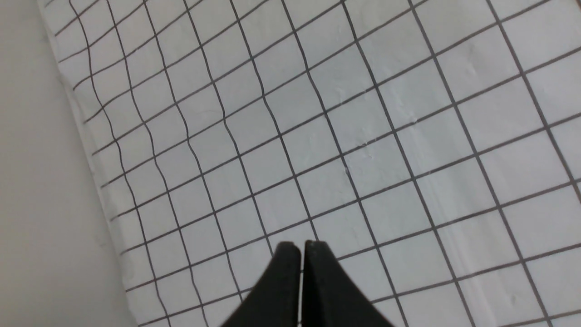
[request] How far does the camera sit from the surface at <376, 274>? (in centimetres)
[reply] 33.1cm.
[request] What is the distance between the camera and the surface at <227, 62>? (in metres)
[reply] 0.390m.
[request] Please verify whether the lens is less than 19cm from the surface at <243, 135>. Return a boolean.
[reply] False
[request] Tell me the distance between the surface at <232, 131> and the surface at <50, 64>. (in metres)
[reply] 0.288m.
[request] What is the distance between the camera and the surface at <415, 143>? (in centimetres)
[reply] 31.7cm.
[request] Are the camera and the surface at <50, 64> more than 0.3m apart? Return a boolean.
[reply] True
